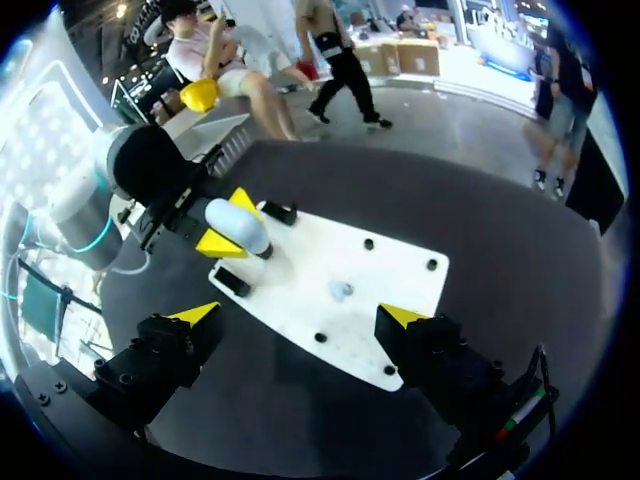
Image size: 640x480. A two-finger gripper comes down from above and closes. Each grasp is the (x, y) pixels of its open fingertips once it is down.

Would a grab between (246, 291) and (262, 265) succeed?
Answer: No

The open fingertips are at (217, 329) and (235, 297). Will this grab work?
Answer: No

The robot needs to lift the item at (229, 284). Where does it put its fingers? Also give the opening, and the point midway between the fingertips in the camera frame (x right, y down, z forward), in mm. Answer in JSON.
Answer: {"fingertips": [[229, 297], [245, 272]], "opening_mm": 42, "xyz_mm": [-96, 70, 272]}

